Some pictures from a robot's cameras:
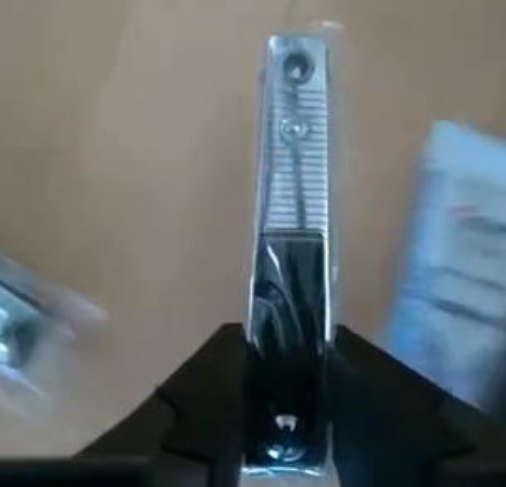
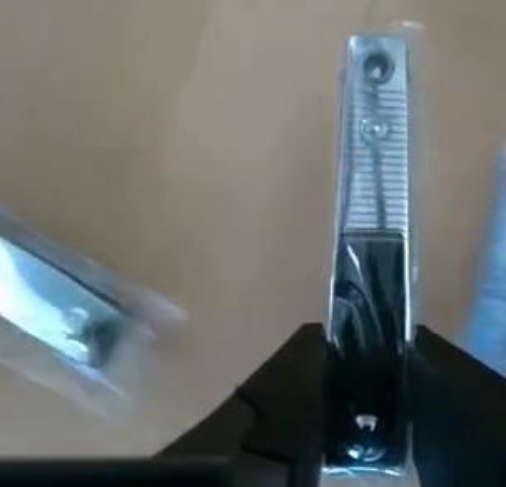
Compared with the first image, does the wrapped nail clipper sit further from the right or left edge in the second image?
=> left
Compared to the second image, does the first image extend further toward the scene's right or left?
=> right
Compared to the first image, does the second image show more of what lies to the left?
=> yes
